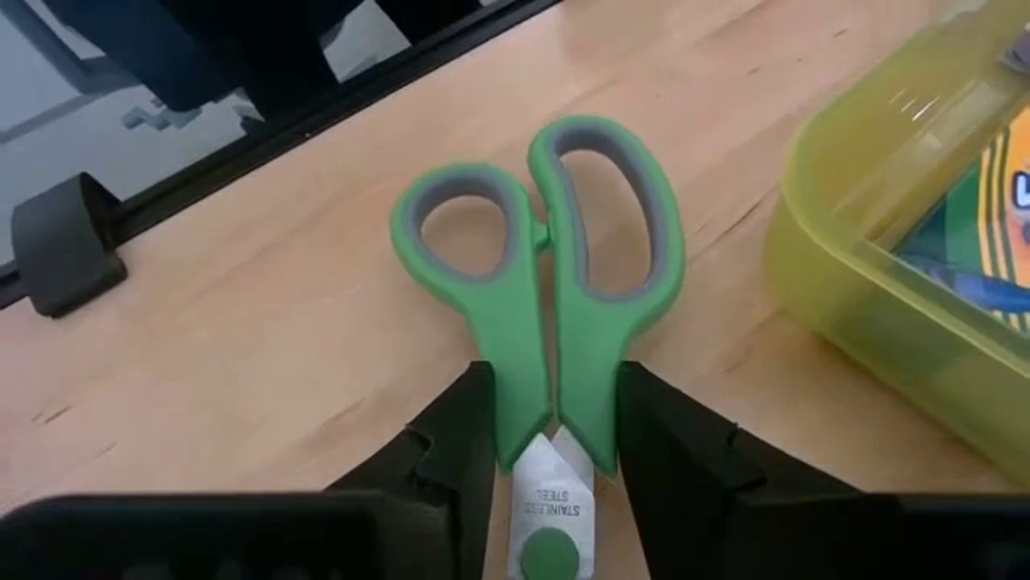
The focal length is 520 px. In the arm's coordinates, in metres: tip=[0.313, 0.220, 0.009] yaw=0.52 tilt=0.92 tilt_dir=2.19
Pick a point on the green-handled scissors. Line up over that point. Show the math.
Green-handled scissors: pixel (583, 342)
Where the gripper would land: (562, 391)
Error right in the picture ≈ 0.005 m
Error up in the picture ≈ 0.011 m
Picture right, in the arm's axes = (cos(yaw), sin(yaw)) = (cos(0.52), sin(0.52)) = (0.868, 0.497)
Picture up, in the arm's axes = (-sin(yaw), cos(yaw)) = (-0.497, 0.868)
Move = error right · picture right + error up · picture up = 0.005 · (0.868, 0.497) + 0.011 · (-0.497, 0.868) = (-0.001, 0.012) m
Target = tip + move = (0.313, 0.220) + (-0.001, 0.012) = (0.312, 0.232) m
Length of the move = √((-0.001)² + 0.012²) = 0.012 m
Lined up already (within 0.02 m)? 0.012 < 0.02, so yes
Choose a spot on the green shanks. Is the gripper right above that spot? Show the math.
Green shanks: pixel (519, 395)
Where the gripper would land: (562, 391)
Error right in the picture ≈ -0.009 m
Error up in the picture ≈ 0.000 m
Picture right, in the arm's axes = (cos(yaw), sin(yaw)) = (cos(0.52), sin(0.52)) = (0.868, 0.497)
Picture up, in the arm's axes = (-sin(yaw), cos(yaw)) = (-0.497, 0.868)
Move = error right · picture right + error up · picture up = -0.009 · (0.868, 0.497) + 0.000 · (-0.497, 0.868) = (-0.008, -0.004) m
Target = tip + move = (0.313, 0.220) + (-0.008, -0.004) = (0.305, 0.216) m
Length of the move = √((-0.008)² + (-0.004)²) = 0.009 m
Lined up (within 0.02 m)? 0.009 < 0.02, so yes
